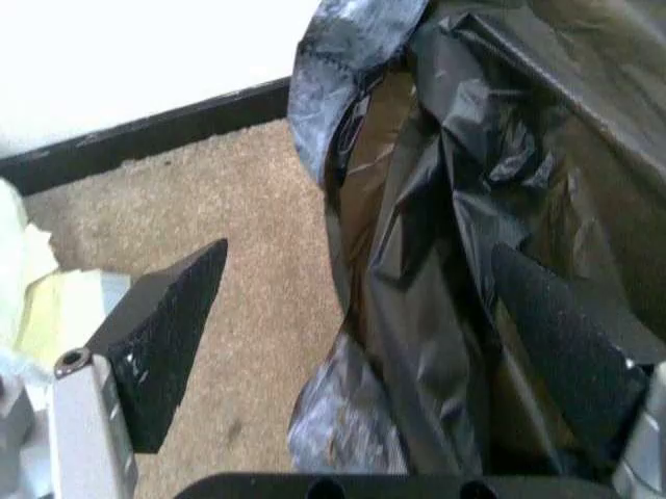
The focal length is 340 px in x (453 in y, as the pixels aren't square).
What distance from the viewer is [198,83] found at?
0.417 meters

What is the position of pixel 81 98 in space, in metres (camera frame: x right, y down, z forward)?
(-0.286, -0.132, 0.384)

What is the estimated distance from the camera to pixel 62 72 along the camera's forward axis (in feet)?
1.176

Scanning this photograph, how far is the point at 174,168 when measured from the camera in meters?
0.474

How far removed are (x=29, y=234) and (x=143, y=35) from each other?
221mm

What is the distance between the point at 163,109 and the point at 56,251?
19.6 cm

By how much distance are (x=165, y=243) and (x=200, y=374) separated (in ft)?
0.497

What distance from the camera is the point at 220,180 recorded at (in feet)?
1.554

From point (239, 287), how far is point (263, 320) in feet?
0.155

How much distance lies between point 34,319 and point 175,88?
24.4cm

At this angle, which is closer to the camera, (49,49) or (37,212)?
(49,49)

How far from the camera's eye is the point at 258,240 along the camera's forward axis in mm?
446

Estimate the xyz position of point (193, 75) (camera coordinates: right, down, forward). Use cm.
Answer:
(-16.6, -16.0, 40.6)

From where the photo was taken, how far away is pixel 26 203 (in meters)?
0.442

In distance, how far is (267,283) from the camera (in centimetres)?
42.2

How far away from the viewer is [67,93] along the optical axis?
0.376 meters

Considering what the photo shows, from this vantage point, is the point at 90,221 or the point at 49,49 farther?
the point at 90,221

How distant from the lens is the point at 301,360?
1.237 feet

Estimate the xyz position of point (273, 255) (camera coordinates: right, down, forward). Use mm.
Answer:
(-74, 4, 438)

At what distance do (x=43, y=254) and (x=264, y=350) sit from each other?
0.279m
